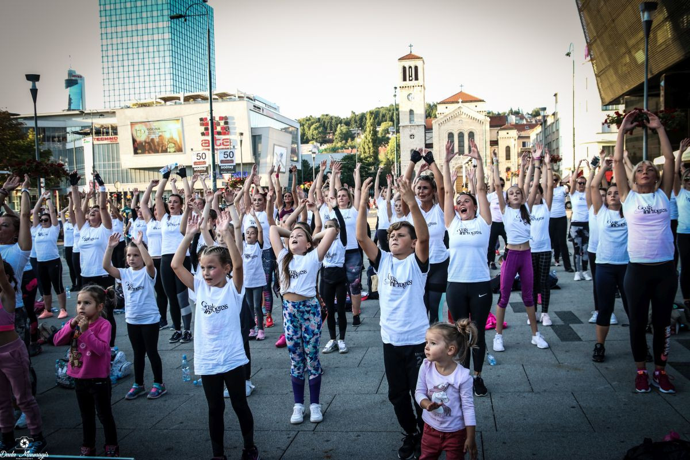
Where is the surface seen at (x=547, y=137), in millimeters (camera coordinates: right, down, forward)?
(28951, -13302, 70938)

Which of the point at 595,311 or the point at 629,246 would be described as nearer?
the point at 629,246

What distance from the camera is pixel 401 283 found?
405 centimetres

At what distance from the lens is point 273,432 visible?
4.54m

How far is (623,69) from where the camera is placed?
2542 centimetres

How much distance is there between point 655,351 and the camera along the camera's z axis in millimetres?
5051

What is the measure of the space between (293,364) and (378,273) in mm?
1303

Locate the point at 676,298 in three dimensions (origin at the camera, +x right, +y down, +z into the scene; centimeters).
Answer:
(572, 117, 854)

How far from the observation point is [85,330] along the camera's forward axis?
14.0 feet

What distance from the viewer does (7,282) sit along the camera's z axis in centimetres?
433

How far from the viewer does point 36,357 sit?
718 centimetres

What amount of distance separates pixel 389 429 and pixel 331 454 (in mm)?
637

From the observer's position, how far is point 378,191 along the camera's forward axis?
12016mm

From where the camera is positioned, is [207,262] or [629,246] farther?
[629,246]

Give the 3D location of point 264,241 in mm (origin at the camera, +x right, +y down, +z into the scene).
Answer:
(-1334, 195, 8180)

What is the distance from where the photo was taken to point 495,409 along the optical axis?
4719 millimetres

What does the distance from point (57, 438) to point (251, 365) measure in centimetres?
233

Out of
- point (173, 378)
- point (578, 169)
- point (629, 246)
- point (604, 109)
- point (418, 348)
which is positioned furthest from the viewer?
point (604, 109)

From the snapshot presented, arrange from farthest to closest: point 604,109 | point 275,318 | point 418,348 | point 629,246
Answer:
point 604,109, point 275,318, point 629,246, point 418,348

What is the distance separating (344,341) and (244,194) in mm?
2918

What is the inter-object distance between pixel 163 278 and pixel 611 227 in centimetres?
621

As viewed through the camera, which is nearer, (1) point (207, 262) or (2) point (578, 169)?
(1) point (207, 262)

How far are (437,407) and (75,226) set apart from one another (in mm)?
9922
